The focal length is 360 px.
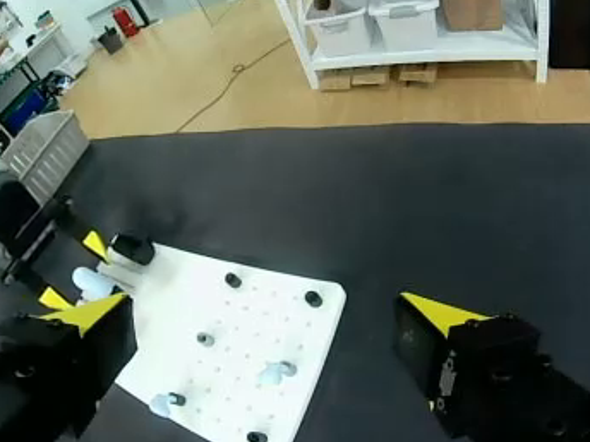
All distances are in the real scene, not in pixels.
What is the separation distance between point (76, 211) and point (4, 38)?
4102mm

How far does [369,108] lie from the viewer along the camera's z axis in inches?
60.86

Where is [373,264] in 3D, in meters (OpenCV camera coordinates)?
(0.065, 0.037, 0.299)

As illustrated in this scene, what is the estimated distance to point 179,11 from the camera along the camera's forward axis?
136.32 inches

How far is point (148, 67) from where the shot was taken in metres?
2.776

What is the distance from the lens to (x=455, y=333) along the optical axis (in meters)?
0.079

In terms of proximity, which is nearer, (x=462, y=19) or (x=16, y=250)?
(x=16, y=250)

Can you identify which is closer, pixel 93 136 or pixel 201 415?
pixel 201 415

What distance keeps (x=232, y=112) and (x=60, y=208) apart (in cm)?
165.5

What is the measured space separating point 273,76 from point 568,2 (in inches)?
63.93

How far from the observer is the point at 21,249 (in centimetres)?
32.7

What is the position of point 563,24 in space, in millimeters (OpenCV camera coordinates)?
(1165, -776, 1054)

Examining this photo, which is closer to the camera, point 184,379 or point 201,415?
point 201,415

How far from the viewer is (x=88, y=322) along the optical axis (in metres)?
0.082

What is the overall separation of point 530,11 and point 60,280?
204.1cm

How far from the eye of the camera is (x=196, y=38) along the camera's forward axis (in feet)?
9.113

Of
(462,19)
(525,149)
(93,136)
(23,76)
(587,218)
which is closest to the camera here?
(587,218)

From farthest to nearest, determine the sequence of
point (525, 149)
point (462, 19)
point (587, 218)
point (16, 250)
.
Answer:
point (462, 19)
point (16, 250)
point (525, 149)
point (587, 218)

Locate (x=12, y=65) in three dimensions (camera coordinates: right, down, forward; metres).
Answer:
(-2.981, -1.533, 2.701)

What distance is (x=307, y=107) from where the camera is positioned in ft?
5.569

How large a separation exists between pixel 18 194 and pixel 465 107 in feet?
4.973

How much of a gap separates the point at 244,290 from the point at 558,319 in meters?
0.264

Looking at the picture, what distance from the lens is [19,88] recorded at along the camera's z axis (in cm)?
287.7
